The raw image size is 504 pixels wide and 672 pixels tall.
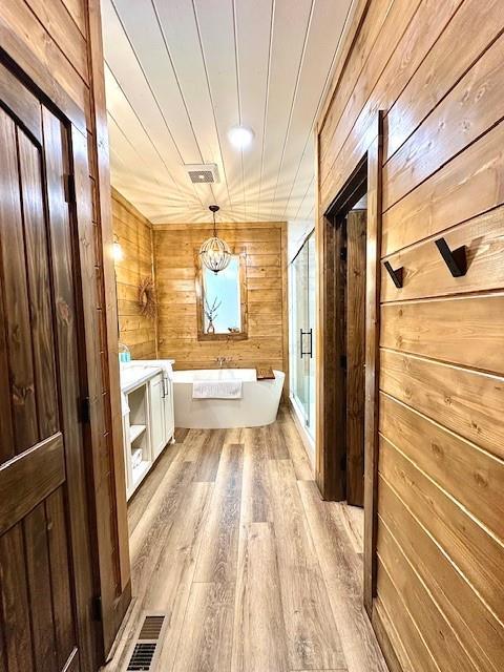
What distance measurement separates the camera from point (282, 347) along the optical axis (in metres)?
4.84

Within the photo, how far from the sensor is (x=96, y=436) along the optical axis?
4.23ft

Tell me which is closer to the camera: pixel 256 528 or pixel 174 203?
pixel 256 528

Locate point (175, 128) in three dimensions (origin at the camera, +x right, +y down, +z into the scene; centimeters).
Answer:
(-53, -143, 225)

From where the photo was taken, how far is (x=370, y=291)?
4.46ft

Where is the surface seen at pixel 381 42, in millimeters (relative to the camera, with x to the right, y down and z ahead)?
(490, -1108, 1230)

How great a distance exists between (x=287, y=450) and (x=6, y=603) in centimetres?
267

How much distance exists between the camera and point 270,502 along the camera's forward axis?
2365mm

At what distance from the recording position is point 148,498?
2.46m

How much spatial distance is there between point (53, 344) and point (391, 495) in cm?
130

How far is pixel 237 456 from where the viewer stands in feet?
10.4

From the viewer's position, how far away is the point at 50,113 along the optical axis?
1.04m

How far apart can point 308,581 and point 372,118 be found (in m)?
2.17

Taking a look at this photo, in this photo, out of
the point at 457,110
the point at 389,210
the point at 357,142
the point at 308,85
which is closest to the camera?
the point at 457,110

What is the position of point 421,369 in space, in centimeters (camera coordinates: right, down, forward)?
(51, 10, 98)

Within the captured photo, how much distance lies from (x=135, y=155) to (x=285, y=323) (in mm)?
2897

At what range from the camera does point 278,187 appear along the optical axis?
3369mm

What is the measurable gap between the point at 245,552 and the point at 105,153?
218cm

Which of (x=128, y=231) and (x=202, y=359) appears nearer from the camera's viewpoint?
(x=128, y=231)

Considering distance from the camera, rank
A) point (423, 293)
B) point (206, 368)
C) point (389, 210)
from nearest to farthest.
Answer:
point (423, 293) < point (389, 210) < point (206, 368)

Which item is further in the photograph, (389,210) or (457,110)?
(389,210)

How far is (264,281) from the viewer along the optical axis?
15.8 ft

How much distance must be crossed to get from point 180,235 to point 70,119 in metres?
3.74
